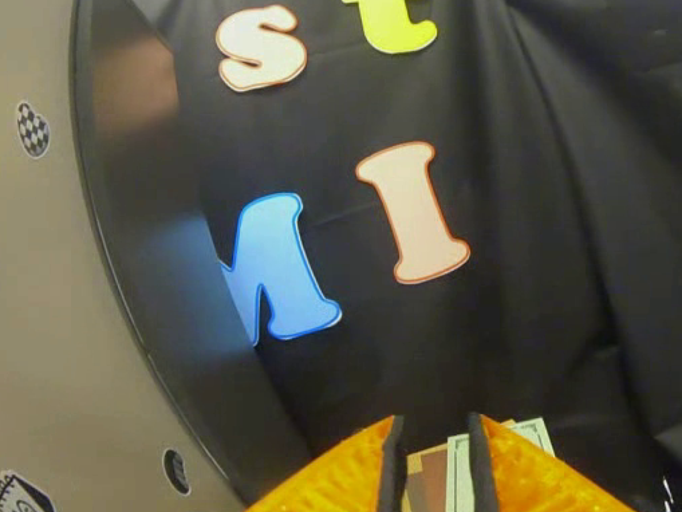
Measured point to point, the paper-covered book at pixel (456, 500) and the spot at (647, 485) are 641mm apart.
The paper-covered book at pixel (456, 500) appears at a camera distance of 499mm.
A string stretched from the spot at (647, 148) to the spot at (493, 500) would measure 735mm.
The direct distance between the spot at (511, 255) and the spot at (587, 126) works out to 348mm.
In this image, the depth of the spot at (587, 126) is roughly 657mm.
